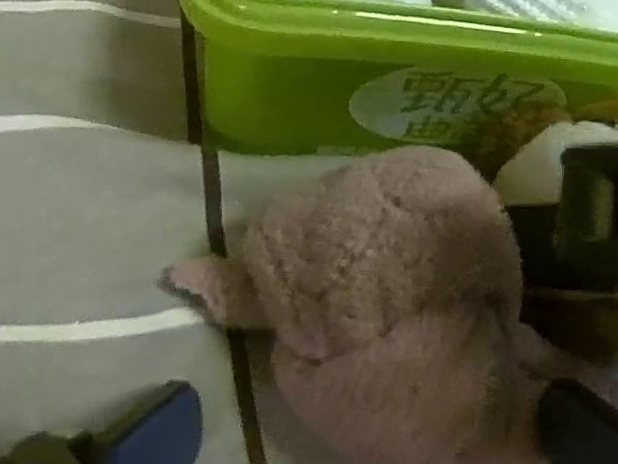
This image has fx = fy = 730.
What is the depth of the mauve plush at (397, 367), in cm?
15.4
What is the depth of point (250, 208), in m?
0.185
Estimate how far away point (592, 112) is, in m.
0.189
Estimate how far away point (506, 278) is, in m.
0.145
